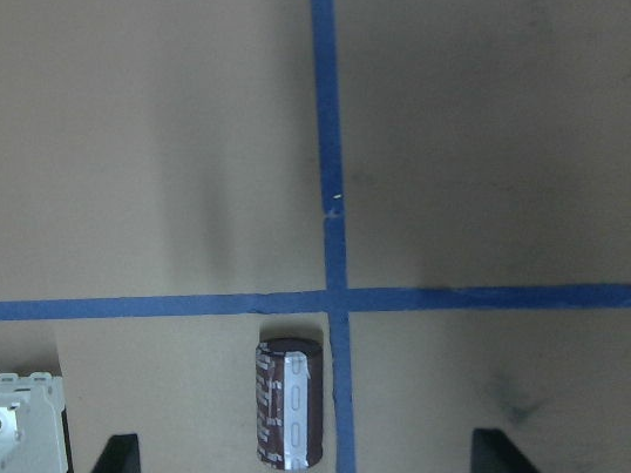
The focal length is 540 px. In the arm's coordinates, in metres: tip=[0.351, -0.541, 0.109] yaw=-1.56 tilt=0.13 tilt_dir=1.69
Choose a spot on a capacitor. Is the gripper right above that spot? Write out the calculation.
Capacitor: at (287, 362)
Spot straight below the gripper: (311, 355)
Offset right in the image ~ -0.010 m
Offset up in the image ~ -0.001 m
Image right, in the arm's axes = (cos(yaw), sin(yaw)) = (cos(-1.56), sin(-1.56)) = (0.011, -1.000)
Image up, in the arm's axes = (-sin(yaw), cos(yaw)) = (1.000, 0.011)
Move = offset right * image right + offset up * image up = -0.010 * (0.011, -1.000) + (-0.001) * (1.000, 0.011) = (-0.001, 0.010) m
Target = tip + move = (0.351, -0.541) + (-0.001, 0.010) = (0.350, -0.531) m
Distance to move = sqrt((-0.001)**2 + 0.010**2) = 0.010 m
Lined up (within 0.02 m)? 0.010 < 0.02, so yes
